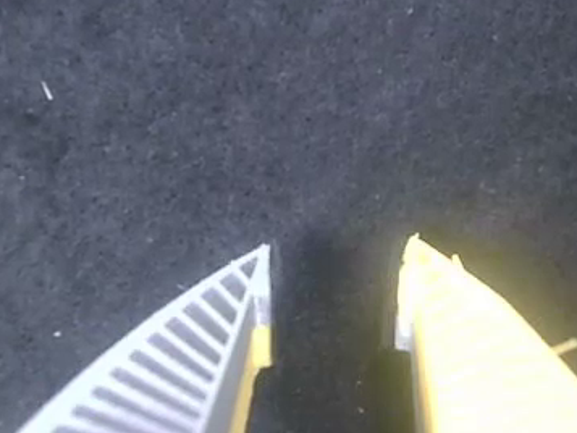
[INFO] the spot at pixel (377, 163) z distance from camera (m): 0.13
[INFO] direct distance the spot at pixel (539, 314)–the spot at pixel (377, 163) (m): 0.04
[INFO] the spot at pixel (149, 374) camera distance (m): 0.10
